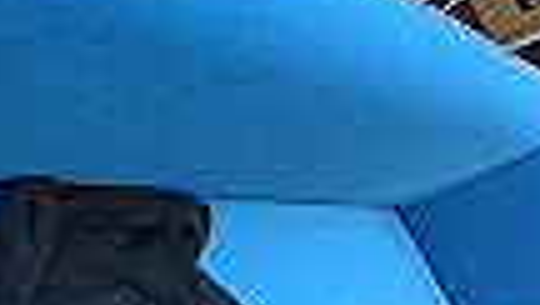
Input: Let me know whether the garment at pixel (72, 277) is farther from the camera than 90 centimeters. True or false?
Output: false
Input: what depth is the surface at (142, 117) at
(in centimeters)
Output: Around 37.5 centimeters.
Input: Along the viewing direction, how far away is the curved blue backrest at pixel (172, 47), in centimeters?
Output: Somewhere near 31.1 centimeters.
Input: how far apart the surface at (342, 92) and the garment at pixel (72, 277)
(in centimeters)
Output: Close to 32.0 centimeters.
